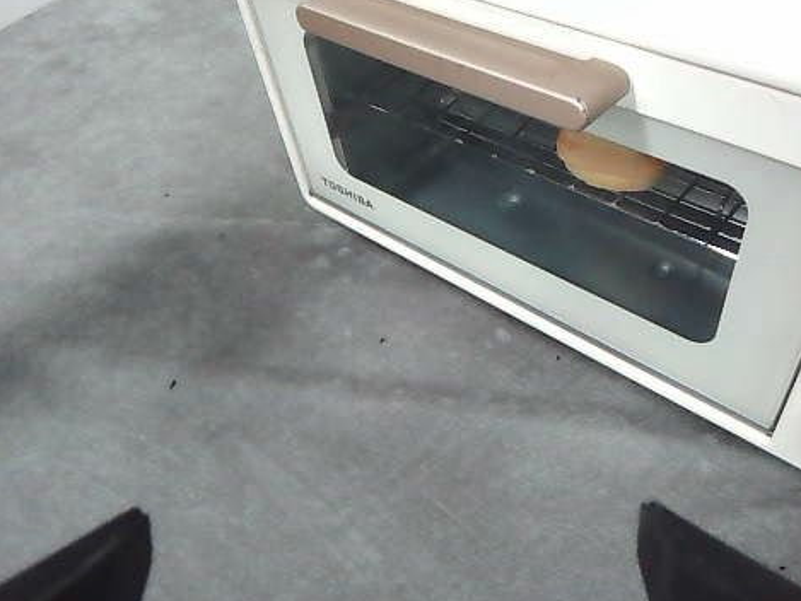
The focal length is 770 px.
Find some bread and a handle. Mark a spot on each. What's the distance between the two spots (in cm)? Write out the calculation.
Bread: pixel (602, 161), depth ≈ 33.1 cm
Handle: pixel (562, 91), depth ≈ 25.0 cm
Difference in the image plane ≈ 3.5 cm
Depth difference = 33.1 − 25.0 = 8.1 cm
Distance = √(difference in the image plane² + depth difference²) = √(3.5² + 8.1²) = 8.8 cm
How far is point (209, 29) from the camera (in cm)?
69.2
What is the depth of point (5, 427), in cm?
44.7
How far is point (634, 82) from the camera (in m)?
0.255
